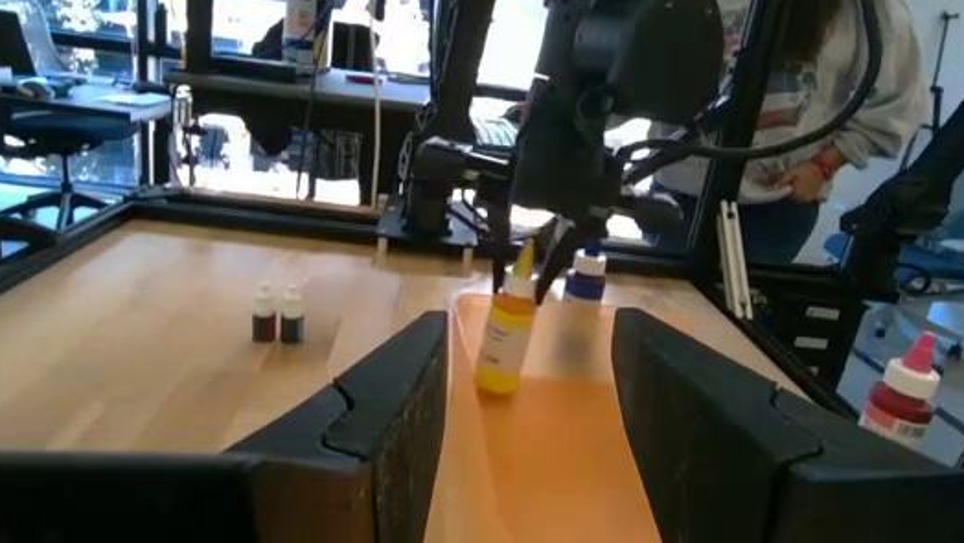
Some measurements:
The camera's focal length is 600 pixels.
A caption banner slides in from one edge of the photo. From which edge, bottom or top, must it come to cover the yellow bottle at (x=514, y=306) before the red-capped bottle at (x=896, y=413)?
Top.

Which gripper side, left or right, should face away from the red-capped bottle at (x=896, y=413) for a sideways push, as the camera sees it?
Left.

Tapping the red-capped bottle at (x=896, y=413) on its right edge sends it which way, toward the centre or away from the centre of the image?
Toward the centre.

